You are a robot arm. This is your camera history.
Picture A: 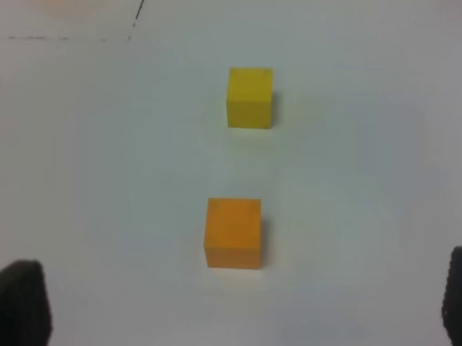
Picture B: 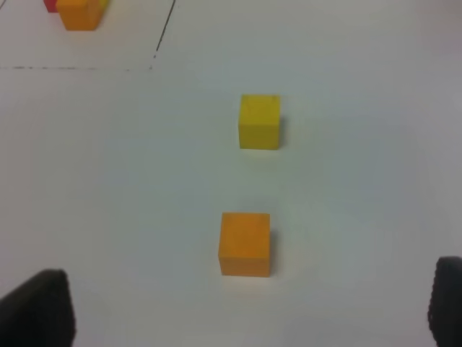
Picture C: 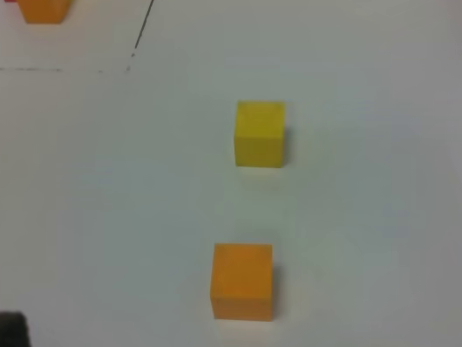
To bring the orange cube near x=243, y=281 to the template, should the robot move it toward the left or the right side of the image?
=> Left.
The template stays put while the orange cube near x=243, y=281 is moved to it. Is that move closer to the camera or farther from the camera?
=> Farther.
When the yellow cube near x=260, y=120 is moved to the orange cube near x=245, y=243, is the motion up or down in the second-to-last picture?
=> Down.
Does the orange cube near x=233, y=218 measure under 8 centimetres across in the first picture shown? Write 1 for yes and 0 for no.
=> 1
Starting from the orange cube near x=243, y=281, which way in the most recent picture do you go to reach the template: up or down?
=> Up.
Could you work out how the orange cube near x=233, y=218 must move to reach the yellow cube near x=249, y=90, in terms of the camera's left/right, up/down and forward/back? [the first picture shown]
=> Right 1.6 centimetres, up 10.5 centimetres, forward 7.0 centimetres.
